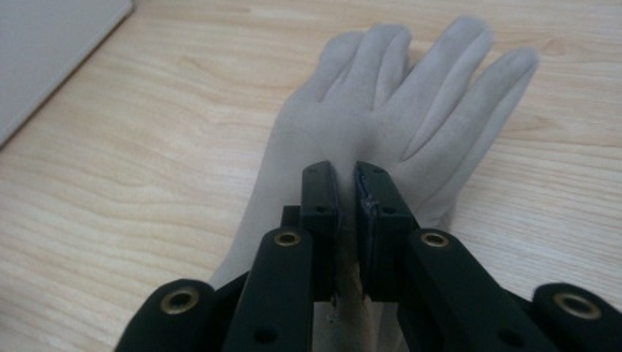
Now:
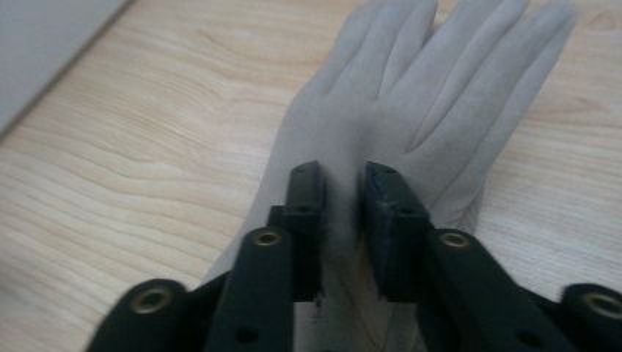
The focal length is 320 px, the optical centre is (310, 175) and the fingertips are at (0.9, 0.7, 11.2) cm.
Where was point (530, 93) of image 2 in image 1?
[504, 119]
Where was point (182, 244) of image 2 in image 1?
[175, 265]
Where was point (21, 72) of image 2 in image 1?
[6, 100]
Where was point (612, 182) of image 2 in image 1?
[568, 192]
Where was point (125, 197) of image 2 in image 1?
[116, 221]
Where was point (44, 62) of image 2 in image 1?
[30, 89]
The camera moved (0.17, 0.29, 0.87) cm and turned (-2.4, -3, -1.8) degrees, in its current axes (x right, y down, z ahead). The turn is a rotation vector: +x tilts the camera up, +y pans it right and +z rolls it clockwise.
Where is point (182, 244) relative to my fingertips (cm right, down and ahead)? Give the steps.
In image 1: (175, 265)
Lens distortion: small
Without the rotation = (175, 265) rotated by (2.4, 3, 1.8) degrees = (193, 245)
Shift in x = 193 - 182 = 11 px
Pixels from centre = 193 - 310 = -117 px
Depth = (focal length × move right - pixels from centre × move ahead) / shift = (320 × 0.17 - (-117) × 0.87) / 11 = (54.4 - (-101.79)) / 11 = 156.19 / 11 = 14.2 cm
Right of the camera = (x - centre x) × depth / focal length = (182 - 310) × 14.2 / 320 = -5.7 cm
Down from the camera = (y - centre y) × depth / focal length = (244 - 175) × 14.2 / 320 = 3.1 cm
From the fingertips = (right, down, depth) - fingertips = (-5.7, 3.1, 14.2) - (0.9, 0.7, 11.2) = (-6.6, 2.4, 3.0) cm
Is that point where the fingertips would close? no
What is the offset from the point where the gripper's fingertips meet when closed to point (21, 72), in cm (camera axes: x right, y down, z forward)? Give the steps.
In image 1: (6, 100)
Lens distortion: small
Without the rotation = (6, 100) rotated by (2.4, 3, 1.8) degrees = (36, 81)
Shift in x = 36 - 21 = 15 px
Pixels from centre = 36 - 310 = -274 px
Depth = (focal length × move right - pixels from centre × move ahead) / shift = (320 × 0.17 - (-274) × 0.87) / 15 = (54.4 - (-238.38)) / 15 = 292.78 / 15 = 19.5 cm
Right of the camera ≈ -17.8 cm
Down from the camera ≈ -6.3 cm
From the fingertips = (right, down, depth) - fingertips = (-17.8, -6.3, 19.5) - (0.9, 0.7, 11.2) = (-18.7, -7.0, 8.3) cm
Is that point where the fingertips would close? no
